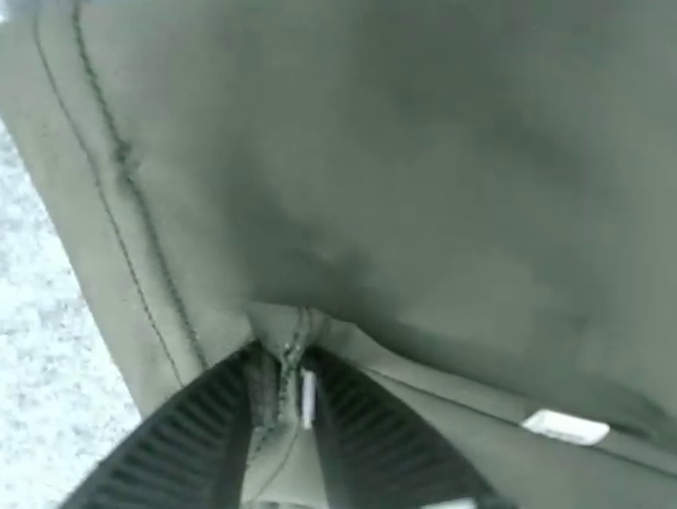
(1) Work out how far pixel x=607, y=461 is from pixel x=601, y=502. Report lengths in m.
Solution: That's roughly 0.014 metres.
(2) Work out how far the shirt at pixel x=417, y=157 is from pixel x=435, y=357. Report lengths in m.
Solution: That's roughly 0.052 metres.
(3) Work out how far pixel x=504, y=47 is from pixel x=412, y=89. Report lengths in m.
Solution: That's roughly 0.020 metres.
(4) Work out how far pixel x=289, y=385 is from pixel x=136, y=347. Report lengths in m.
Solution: That's roughly 0.038 metres.
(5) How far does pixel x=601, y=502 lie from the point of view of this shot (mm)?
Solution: Depth: 158 millimetres.
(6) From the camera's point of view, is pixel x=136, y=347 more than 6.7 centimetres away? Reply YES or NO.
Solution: YES
